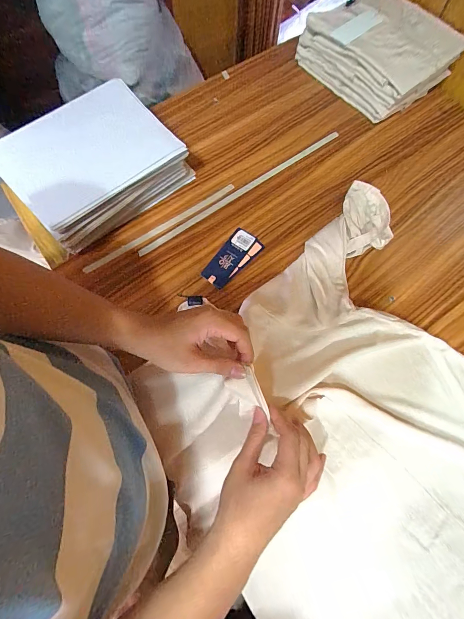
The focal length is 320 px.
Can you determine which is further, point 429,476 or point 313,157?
point 313,157

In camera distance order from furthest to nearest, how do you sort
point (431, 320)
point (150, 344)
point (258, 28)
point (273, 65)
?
point (258, 28) → point (273, 65) → point (431, 320) → point (150, 344)

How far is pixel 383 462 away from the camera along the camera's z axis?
487mm

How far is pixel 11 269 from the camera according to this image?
340 millimetres

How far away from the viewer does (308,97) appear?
2.224ft

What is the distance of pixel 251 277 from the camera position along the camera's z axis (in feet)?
1.838

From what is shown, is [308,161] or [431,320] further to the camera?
[308,161]

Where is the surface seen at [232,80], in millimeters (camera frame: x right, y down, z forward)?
(-1, -507, 677)

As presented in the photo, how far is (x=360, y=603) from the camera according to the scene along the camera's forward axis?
0.439m

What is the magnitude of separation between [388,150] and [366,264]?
0.264 m

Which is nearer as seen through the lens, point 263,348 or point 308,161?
point 263,348

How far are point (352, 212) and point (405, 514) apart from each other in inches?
18.07

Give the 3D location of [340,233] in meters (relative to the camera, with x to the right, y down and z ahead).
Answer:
(0.185, -0.134, 0.553)

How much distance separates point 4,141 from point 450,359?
0.803 metres

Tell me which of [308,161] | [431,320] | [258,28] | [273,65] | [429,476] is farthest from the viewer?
[258,28]

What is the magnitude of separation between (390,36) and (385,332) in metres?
0.563

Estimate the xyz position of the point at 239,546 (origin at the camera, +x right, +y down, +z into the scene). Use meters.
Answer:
(0.006, 0.221, 0.326)

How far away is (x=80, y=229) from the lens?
50.0 centimetres

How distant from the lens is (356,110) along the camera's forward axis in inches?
26.46

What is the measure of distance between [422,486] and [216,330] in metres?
0.377

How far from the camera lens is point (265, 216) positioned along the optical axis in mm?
594

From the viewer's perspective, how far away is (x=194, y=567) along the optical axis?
12.62 inches

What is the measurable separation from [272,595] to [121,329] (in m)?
0.387
